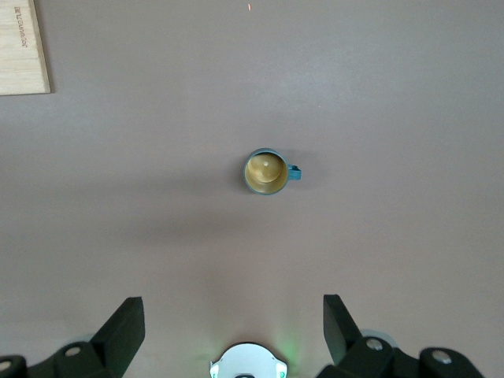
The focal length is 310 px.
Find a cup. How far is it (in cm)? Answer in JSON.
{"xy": [266, 171], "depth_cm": 62.9}
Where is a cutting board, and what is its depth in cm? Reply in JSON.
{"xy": [24, 71], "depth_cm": 60.9}
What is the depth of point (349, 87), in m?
0.598
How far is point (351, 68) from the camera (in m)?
0.590
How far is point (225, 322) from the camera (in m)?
0.724
